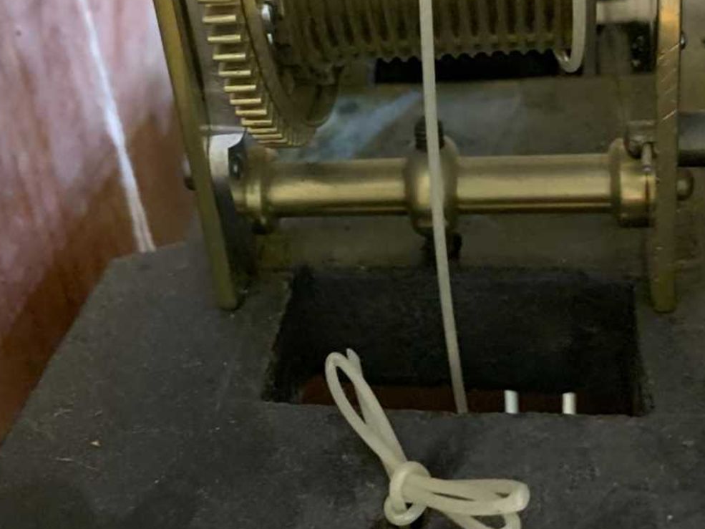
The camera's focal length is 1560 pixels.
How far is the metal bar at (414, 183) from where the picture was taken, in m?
Estimated at 0.22 meters.
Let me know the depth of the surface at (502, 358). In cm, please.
Roughly 23 centimeters.
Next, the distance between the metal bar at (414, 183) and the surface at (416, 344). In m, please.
That's roughly 0.03 meters.
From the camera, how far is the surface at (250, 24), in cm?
It's about 20 centimeters away.
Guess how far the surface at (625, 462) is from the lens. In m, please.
About 0.19 meters from the camera.
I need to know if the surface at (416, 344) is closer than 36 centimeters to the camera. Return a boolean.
true
